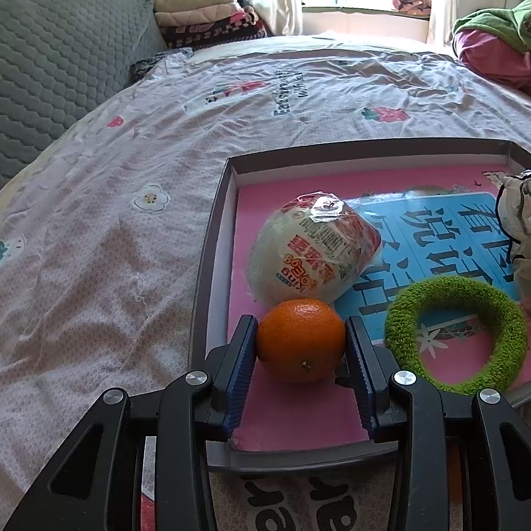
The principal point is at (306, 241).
1. Hey, could you tell me where the red-and-white wrapped egg toy sits relative to the gripper camera? Give me x, y, z in inches, with the axes defined as x right, y down, z forward.
(0.2, 0.0, 4.9)
